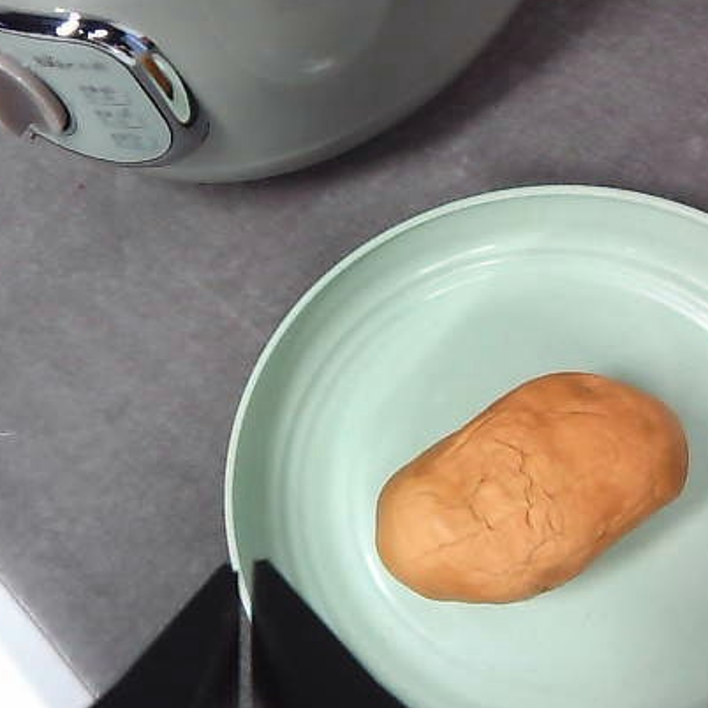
Question: If a marble started at the potato and rolled straight toward the left edge of the photo, would it cross the photo's centre line?
Answer: yes

Question: Should a rope on the potato be pulled leftwards to centre it in the frame?
Answer: yes

